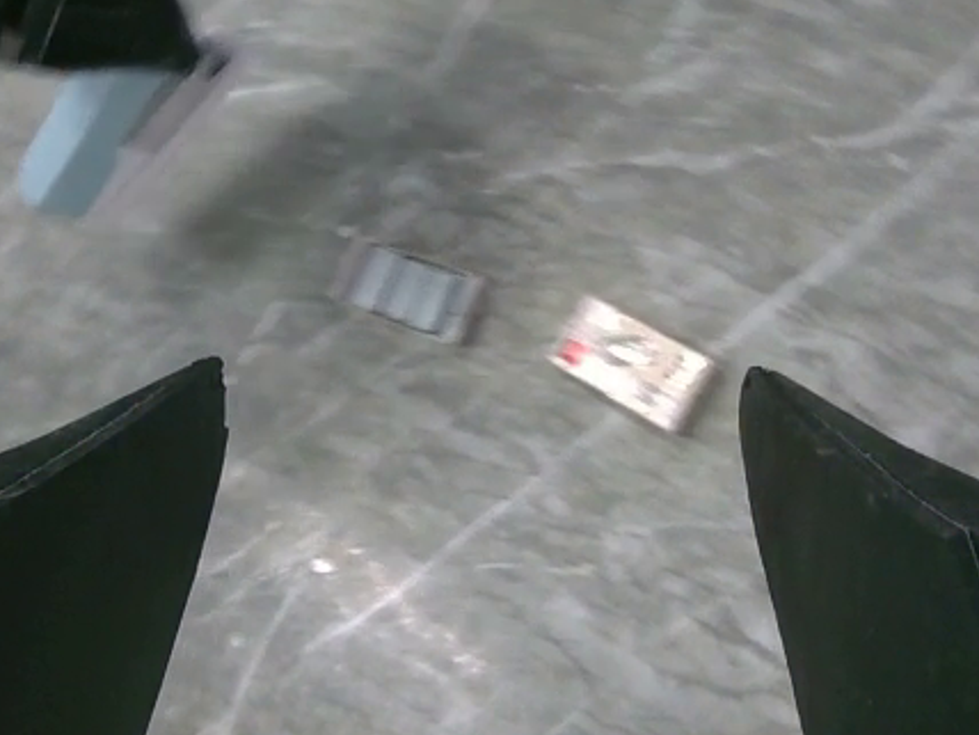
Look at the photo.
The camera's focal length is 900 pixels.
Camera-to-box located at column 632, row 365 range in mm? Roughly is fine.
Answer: 336 mm
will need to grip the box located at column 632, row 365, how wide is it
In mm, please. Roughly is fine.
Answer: 31 mm
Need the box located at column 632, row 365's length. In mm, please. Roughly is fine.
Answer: 57 mm
